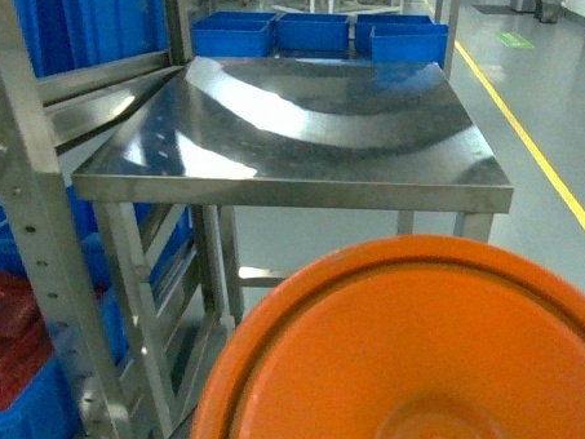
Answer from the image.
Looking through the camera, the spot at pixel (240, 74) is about 42 inches away.
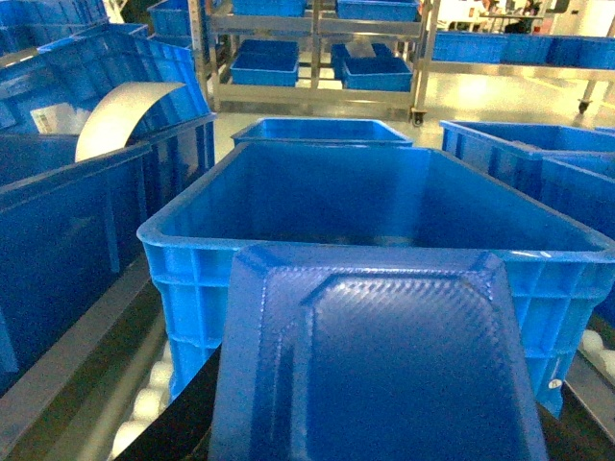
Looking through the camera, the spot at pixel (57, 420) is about 12 inches away.
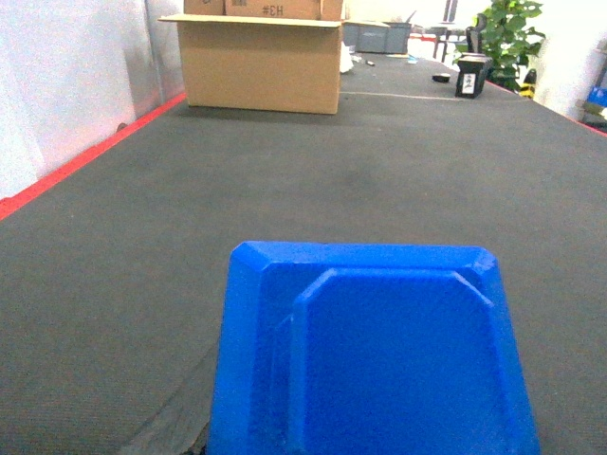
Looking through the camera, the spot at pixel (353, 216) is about 24 inches away.
